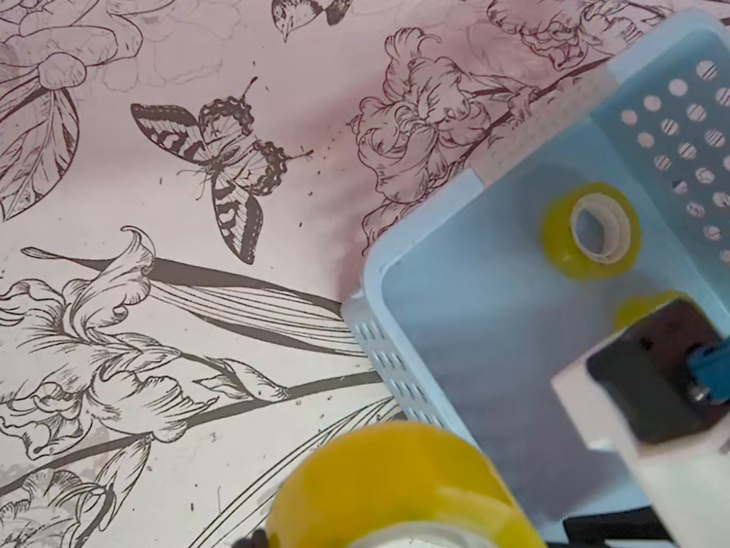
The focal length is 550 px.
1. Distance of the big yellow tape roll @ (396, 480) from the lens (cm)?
8.5 cm
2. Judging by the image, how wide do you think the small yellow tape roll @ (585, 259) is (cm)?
5.5 cm
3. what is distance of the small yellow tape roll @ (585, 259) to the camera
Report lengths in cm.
29.8 cm
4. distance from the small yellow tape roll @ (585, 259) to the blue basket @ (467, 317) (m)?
0.073 m
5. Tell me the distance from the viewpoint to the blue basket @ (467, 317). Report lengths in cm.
29.1 cm
